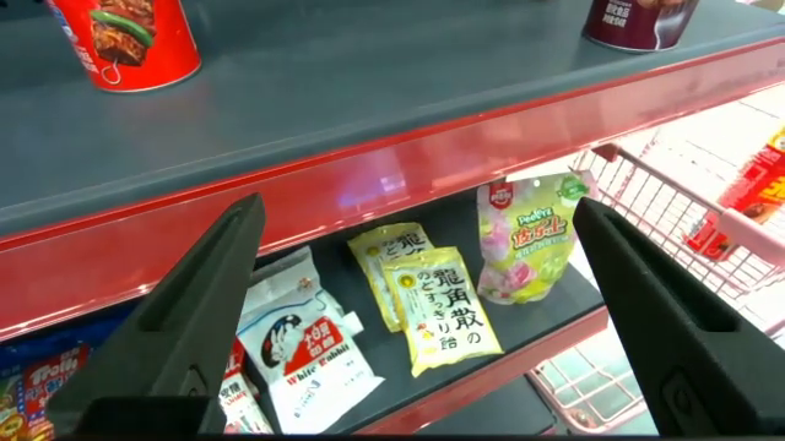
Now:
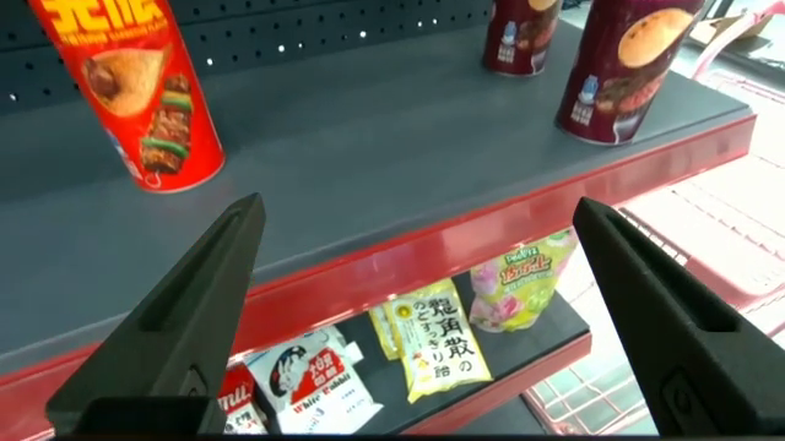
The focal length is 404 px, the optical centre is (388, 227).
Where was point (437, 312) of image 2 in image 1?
[442, 283]
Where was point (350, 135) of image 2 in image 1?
[347, 44]
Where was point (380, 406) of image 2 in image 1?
[381, 379]
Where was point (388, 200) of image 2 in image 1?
[391, 97]
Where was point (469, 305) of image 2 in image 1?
[477, 275]
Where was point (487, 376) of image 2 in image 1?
[497, 349]
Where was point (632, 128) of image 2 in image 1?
[677, 28]
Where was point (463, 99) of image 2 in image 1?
[475, 16]
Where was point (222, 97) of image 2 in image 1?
[204, 15]
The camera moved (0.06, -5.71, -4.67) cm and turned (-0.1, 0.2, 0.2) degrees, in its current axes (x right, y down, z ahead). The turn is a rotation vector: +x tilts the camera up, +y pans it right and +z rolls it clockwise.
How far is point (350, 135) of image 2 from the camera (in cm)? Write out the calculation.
In image 1: (347, 44)
Lens distortion: small
Without the rotation = (347, 44) rotated by (0.1, -0.2, -0.2) degrees = (345, 43)
Shift in y = 43 − 135 = -92 px
Pixels from centre = 43 − 227 = -184 px
Depth = (focal length × move down − pixels from centre × move ahead) / shift = (404 × (-5.71) − (-184) × (-4.67)) / (-92) = (-2306.84 − 859.28) / (-92) = -3166.12 / (-92) = 34.4 cm
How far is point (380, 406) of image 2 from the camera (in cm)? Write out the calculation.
In image 1: (381, 379)
Lens distortion: small
Without the rotation = (381, 379) rotated by (0.1, -0.2, -0.2) degrees = (380, 378)
Shift in y = 378 − 406 = -28 px
Pixels from centre = 378 − 227 = 151 px
Depth = (focal length × move down − pixels from centre × move ahead) / shift = (404 × (-5.71) − 151 × (-4.67)) / (-28) = (-2306.84 − (-705.17)) / (-28) = -1601.67 / (-28) = 57.2 cm
